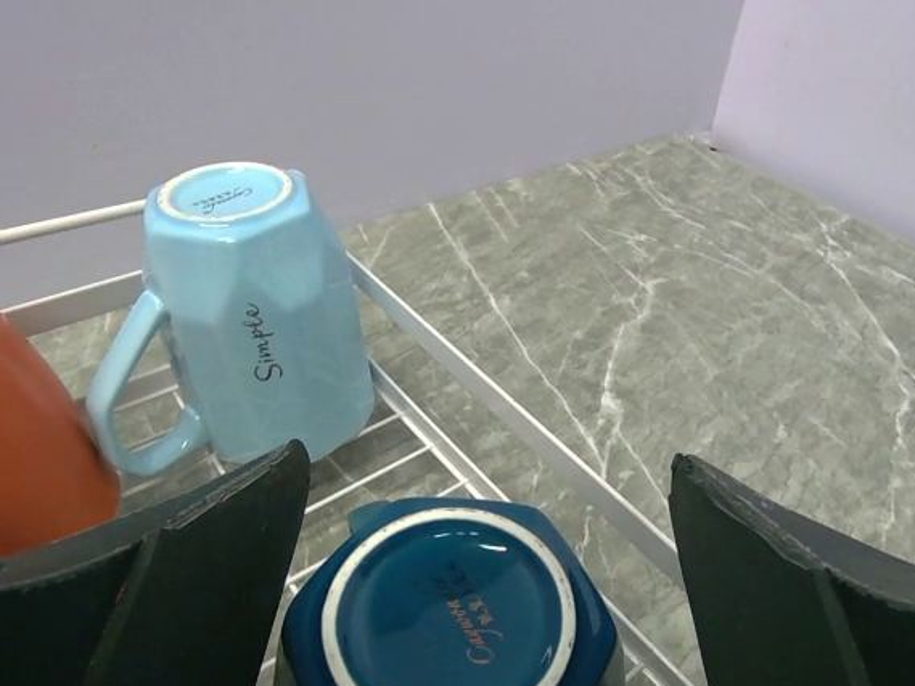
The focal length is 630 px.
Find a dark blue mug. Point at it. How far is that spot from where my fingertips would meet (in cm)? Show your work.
Where the fingertips would meet: at (487, 464), depth ≈ 14.9 cm
Dark blue mug: at (447, 643), depth ≈ 11.2 cm
Ahead = object depth - fingertip depth = 11.2 - 14.9 = -3.7 cm
Right of the fingertips ≈ -0.6 cm
Down from the fingertips ≈ 2.8 cm
Straight-line distance = √(ahead² + right² + down²) = √((-3.7)² + (-0.6)² + 2.8²) = 4.7 cm
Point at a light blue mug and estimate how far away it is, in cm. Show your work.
Pixel: (248, 298)
Edges: (123, 324), (355, 303)
Size in the image = √((355 - 123)² + (324 - 303)²) = 233 px
True size ≈ 8.5 cm
Distance from the camera = focal length × true size / size in the image = 630 × 8.5 / 233 = 23.0 cm
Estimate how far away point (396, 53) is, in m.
0.461
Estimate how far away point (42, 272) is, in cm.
39.9
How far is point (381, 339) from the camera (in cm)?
41.5
